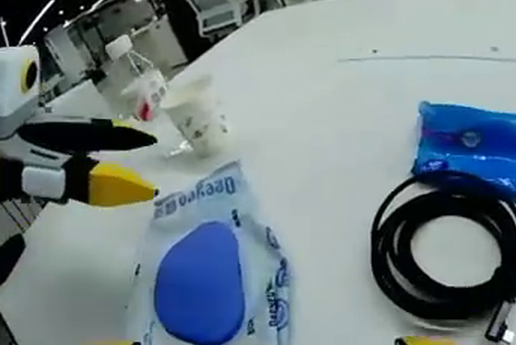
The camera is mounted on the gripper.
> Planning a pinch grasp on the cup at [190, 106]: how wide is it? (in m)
0.052 meters
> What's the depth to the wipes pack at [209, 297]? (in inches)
8.4 inches
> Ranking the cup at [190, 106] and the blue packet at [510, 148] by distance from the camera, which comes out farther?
The cup
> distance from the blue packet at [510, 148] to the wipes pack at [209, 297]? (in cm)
25.5 centimeters
